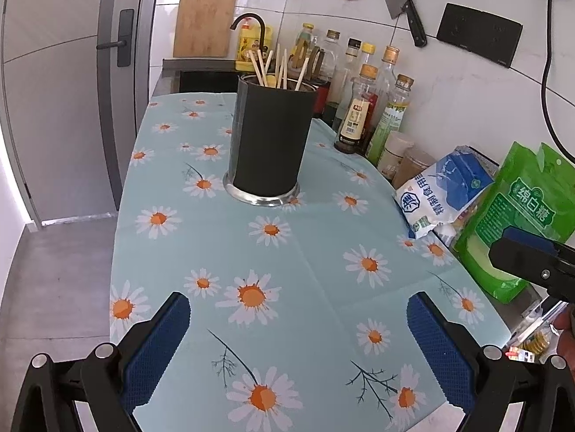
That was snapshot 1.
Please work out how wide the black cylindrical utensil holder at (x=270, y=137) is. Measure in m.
0.100

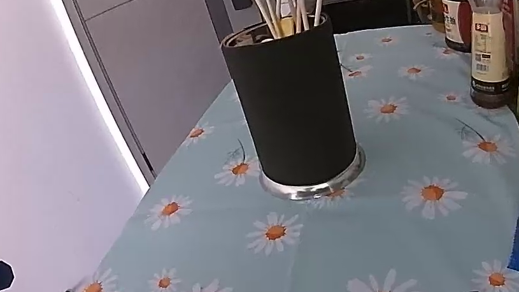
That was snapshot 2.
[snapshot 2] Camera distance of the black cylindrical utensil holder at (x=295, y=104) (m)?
0.348

